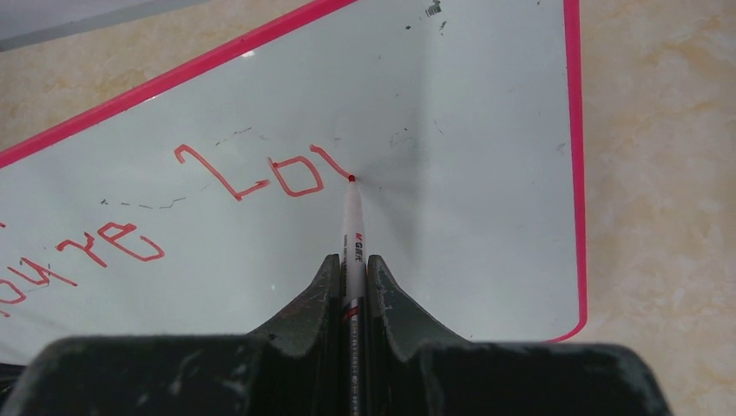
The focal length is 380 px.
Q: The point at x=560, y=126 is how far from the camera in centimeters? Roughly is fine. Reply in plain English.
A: The scene depth at the point at x=560, y=126 is 18 cm.
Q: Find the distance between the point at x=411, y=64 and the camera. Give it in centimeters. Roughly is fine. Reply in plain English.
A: Along the camera's viewing axis, the point at x=411, y=64 is 15 cm out.
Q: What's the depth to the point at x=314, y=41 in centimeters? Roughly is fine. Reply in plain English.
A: Relative to the camera, the point at x=314, y=41 sits at a depth of 15 cm.
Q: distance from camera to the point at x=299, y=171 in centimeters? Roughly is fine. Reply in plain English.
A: The estimated depth of the point at x=299, y=171 from the camera is 19 cm.
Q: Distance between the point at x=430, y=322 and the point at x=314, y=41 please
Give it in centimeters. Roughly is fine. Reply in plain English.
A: The 3D distance between the point at x=430, y=322 and the point at x=314, y=41 comes to 12 cm.
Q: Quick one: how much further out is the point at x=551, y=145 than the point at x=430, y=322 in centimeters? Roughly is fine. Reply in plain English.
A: The front-to-back separation from the point at x=430, y=322 back to the point at x=551, y=145 is 10 cm.
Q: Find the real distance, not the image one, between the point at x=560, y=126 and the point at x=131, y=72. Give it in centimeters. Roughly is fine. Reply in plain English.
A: The direct distance between the point at x=560, y=126 and the point at x=131, y=72 works out to 50 cm.
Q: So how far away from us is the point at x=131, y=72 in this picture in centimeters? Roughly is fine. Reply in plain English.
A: From where the picture was taken, the point at x=131, y=72 is about 46 cm away.
